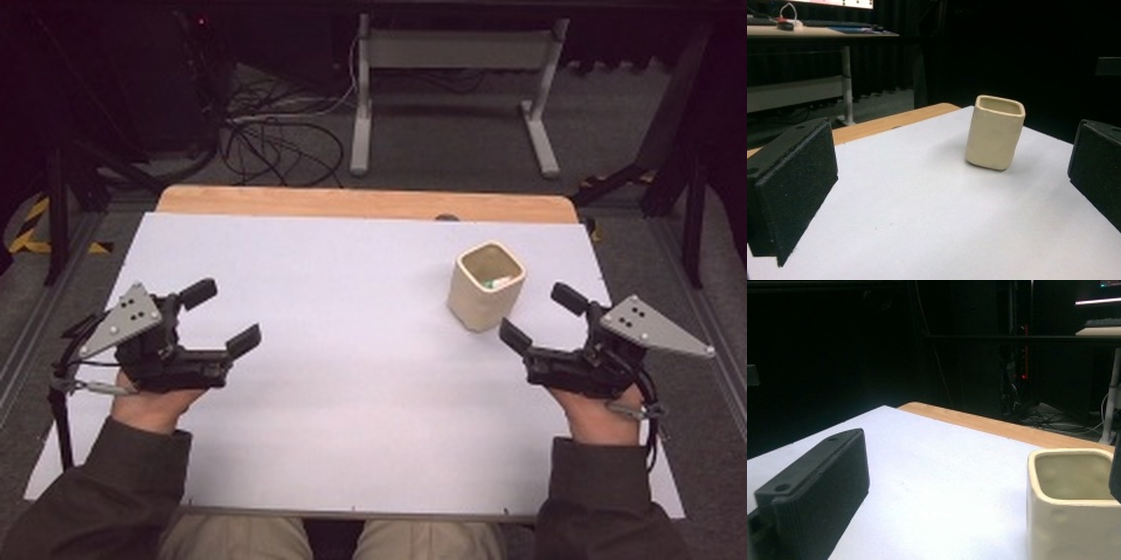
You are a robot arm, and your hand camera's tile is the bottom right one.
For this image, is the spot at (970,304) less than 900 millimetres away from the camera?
no
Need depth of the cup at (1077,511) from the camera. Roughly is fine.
I'd say 19 centimetres.
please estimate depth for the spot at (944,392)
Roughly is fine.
Depth: 171 centimetres.
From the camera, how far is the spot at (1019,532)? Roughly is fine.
That's 30 centimetres.
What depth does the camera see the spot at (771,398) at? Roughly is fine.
That's 114 centimetres.
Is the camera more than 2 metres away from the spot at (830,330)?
no
